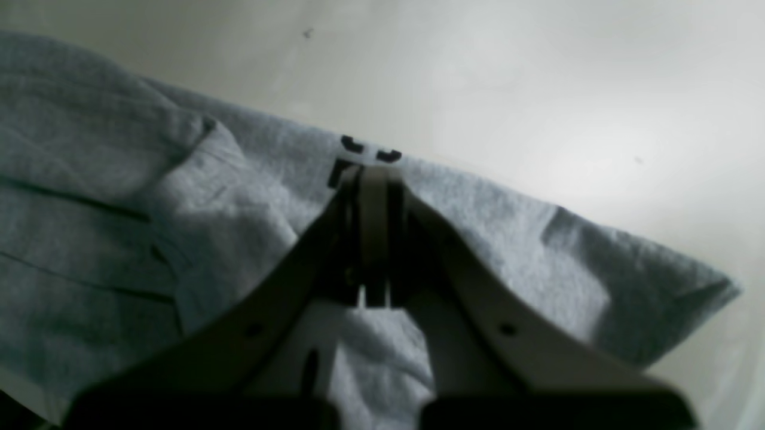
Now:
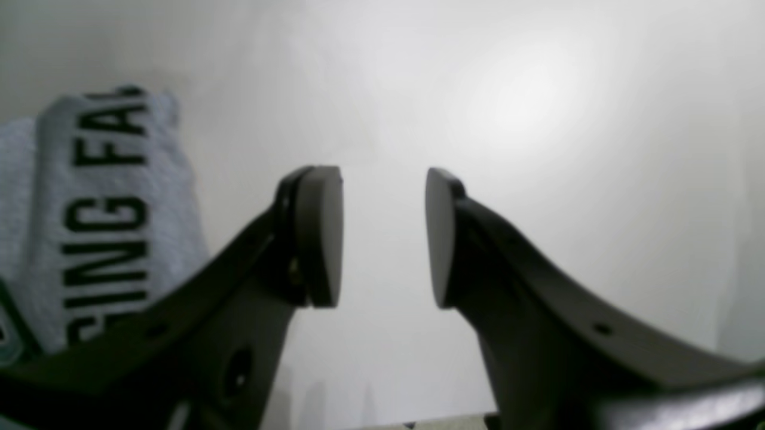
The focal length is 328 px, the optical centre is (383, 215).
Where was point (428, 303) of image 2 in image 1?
hidden
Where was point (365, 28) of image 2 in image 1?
[571, 47]
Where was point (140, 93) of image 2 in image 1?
moved
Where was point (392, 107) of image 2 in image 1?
[564, 161]
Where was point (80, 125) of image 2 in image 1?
moved
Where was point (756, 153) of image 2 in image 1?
out of view
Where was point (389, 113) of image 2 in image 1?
[559, 166]
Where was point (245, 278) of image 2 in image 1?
on the gripper
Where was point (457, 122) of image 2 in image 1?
[629, 209]
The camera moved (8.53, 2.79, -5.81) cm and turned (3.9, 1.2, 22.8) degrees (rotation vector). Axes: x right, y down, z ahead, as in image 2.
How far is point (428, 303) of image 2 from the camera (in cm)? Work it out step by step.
Same point in image 1: hidden, so can't triangulate
Depth: about 26.1 cm
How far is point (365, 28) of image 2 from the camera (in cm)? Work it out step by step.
Same point in image 1: (571, 47)
Lens distortion: small
Without the rotation = (571, 47) rotated by (-3.9, -1.2, -22.8) degrees = (484, 20)
Shift in x = 484 - 365 = 119 px
Pixels from centre = 484 - 383 = 101 px
Depth = (focal length * move right - pixels from centre * move ahead) / shift = (328 * 8.53 - 101 * (-5.81)) / 119 = (2797.84 - (-586.81)) / 119 = 3384.65 / 119 = 28.4 cm
